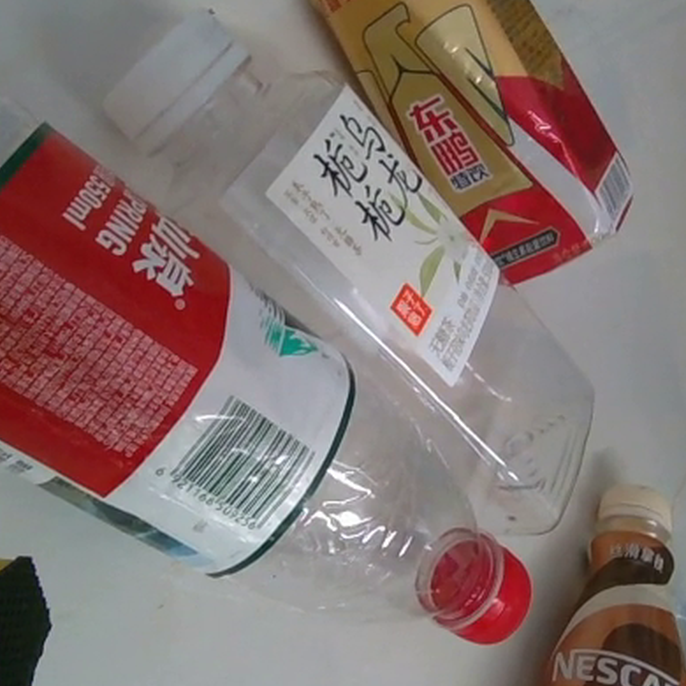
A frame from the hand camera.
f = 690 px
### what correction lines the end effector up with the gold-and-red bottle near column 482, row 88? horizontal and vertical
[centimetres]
Right 3.7 cm and up 4.5 cm.

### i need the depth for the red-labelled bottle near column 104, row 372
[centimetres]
Around 13.3 cm.

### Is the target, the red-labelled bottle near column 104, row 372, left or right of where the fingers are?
Left.

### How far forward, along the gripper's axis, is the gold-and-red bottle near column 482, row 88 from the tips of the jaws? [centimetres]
Around 18.4 cm.

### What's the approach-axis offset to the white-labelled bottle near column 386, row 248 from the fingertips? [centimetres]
Around 12.0 cm.

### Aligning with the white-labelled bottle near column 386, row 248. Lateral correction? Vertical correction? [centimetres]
Right 0.3 cm and up 0.8 cm.

